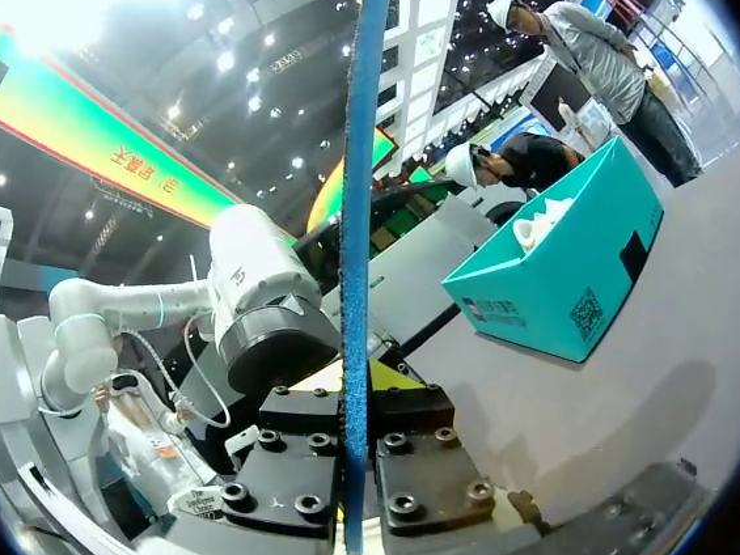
[request] What's the depth of the point at <248, 101> in this frame? (Unit: feet)
[reply] The point at <248, 101> sits about 14.9 feet away.
[request] How far apart, point to point, are the point at <288, 221> and the point at <248, 101>? (Unit: feet)
[reply] roughly 10.4 feet
[request] Depth reading at the point at <491, 84>? (Unit: feet)
[reply] That's 21.6 feet.
[request] I want to know how far the point at <321, 110> is from the camera. (Unit: feet)
[reply] Somewhere near 19.1 feet.
[request] The point at <460, 121> is how far from the point at <181, 203>? (Unit: feet)
[reply] 25.9 feet or so.
[request] Straight-line distance, the point at <218, 199> to the point at <491, 84>? (Unit: feet)
[reply] Approximately 28.2 feet.
